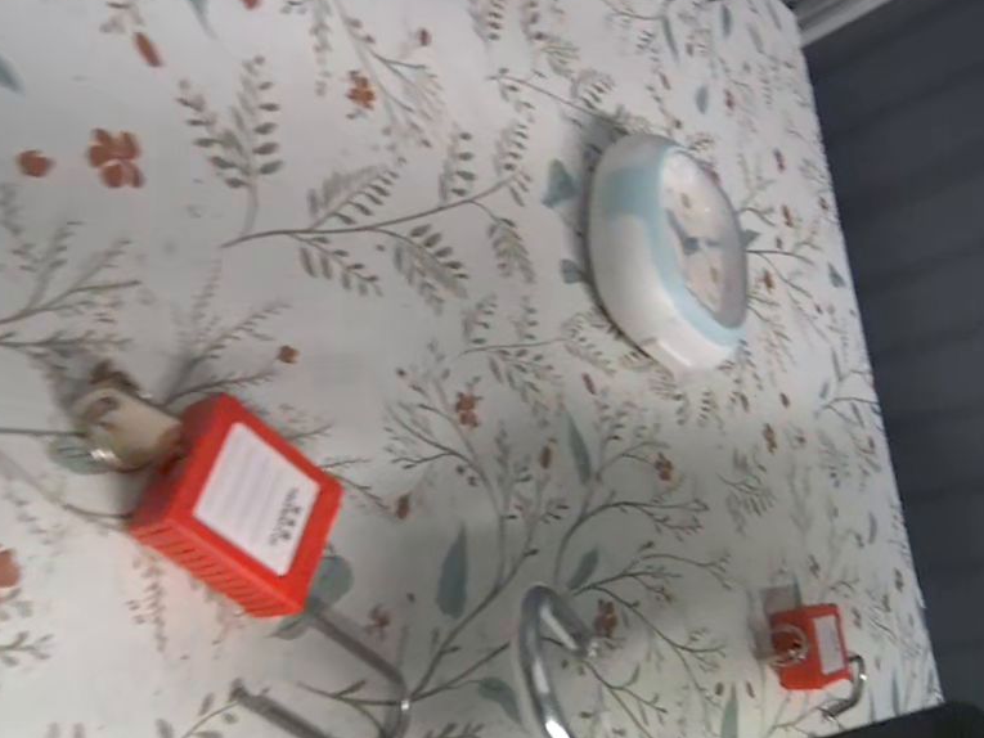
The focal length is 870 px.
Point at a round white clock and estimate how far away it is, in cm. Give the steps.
Position in the image: (664, 235)
Opposite edges: (666, 139), (666, 365)
Size in the image = 365 - 139 = 226 px
Physical size: about 9.8 cm
Depth = focal length * physical size / size in the image = 870 * 9.8 / 226 = 37.7 cm
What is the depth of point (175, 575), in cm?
22.9
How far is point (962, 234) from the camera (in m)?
0.68
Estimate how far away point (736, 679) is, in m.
0.43
